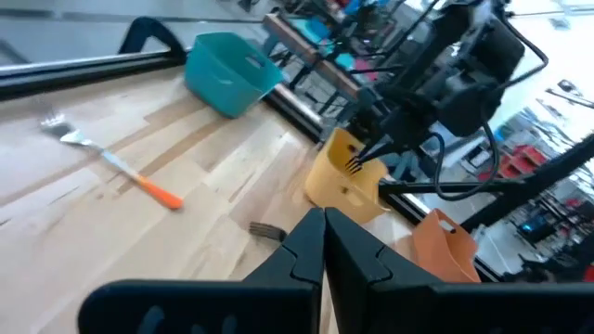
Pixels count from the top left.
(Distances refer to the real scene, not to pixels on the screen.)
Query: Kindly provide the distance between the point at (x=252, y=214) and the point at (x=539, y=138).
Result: 489.9 centimetres.
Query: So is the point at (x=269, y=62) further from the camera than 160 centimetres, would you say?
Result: Nope.
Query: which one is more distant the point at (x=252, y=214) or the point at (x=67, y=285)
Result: The point at (x=252, y=214).
